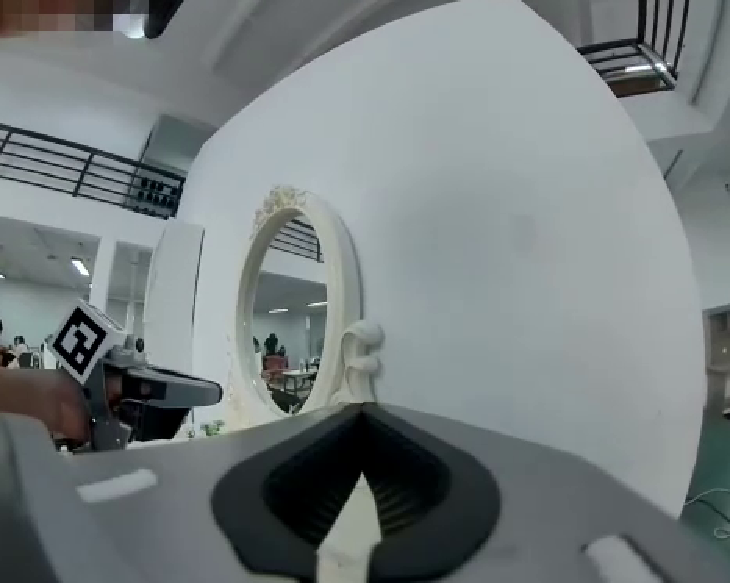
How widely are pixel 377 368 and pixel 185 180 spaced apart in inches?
180.68

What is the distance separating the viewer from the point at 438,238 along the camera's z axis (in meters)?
0.388

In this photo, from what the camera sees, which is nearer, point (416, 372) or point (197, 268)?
point (416, 372)

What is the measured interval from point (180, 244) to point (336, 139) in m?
1.309

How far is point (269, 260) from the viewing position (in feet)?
2.468

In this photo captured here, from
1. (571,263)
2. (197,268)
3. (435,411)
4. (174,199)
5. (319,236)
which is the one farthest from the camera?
(174,199)

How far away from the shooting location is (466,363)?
33.3 centimetres

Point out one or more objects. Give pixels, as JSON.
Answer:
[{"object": "mirror", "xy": [283, 310]}]

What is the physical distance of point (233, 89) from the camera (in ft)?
11.654

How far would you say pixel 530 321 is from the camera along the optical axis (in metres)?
0.286

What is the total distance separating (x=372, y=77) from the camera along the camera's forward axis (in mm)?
561

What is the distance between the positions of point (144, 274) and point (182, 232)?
331.2 cm

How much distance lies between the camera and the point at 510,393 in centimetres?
28.7

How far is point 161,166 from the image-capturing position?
3.111 m

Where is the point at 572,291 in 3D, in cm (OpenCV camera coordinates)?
(27.7, 0.1, 25.6)

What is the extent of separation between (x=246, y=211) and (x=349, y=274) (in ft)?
2.433

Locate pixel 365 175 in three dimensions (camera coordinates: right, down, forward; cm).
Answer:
(0.0, -27.0, 51.5)

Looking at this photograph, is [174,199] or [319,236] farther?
[174,199]
